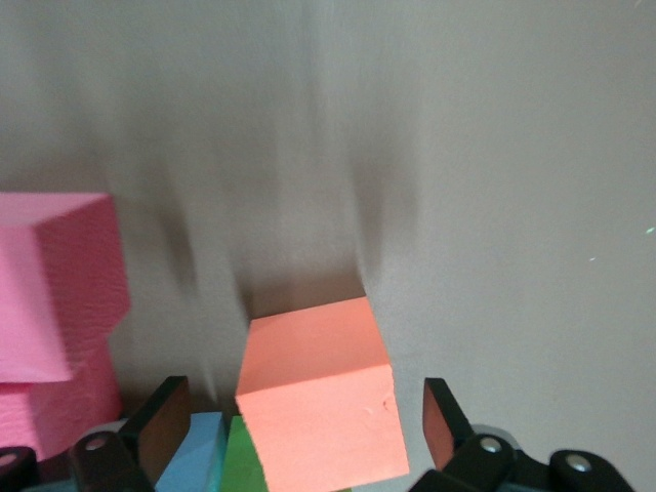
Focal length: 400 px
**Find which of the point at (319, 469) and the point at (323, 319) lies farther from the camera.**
the point at (323, 319)

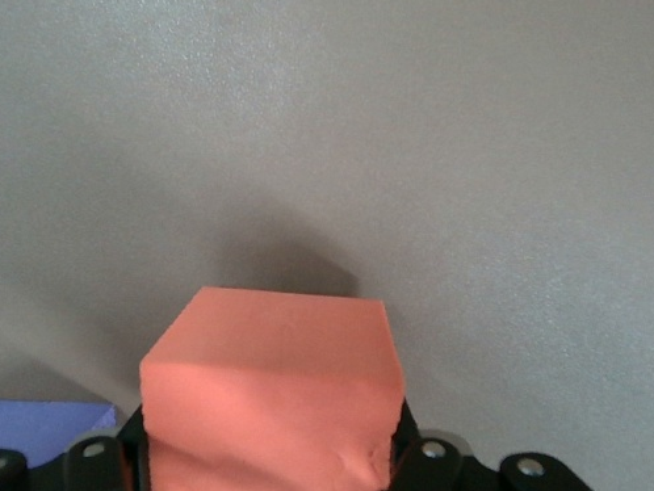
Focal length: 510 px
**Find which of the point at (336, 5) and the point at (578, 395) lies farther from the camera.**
the point at (578, 395)

